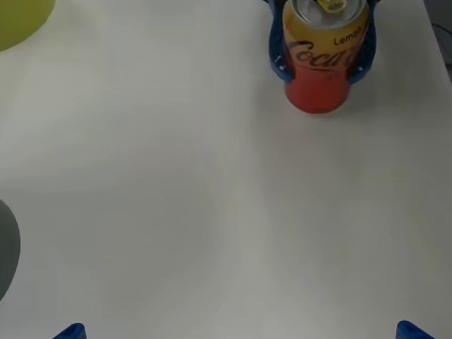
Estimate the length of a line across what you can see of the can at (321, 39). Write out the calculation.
Physical size ≈ 5.8 cm
Edge pixels: (283, 27), (357, 51)
Size in the image = √((357 − 283)² + (51 − 27)²) = 78 px
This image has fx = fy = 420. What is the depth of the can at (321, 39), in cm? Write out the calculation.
Distance = focal length × physical size / size in the image = 420 × 5.8 / 78 = 31.2 cm
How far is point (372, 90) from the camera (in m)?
0.41
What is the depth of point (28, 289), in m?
0.37
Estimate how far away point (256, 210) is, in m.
0.37
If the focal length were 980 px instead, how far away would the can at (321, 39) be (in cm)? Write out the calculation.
Distance = focal length × physical size / size in the image = 980 × 5.8 / 78 = 72.9 cm
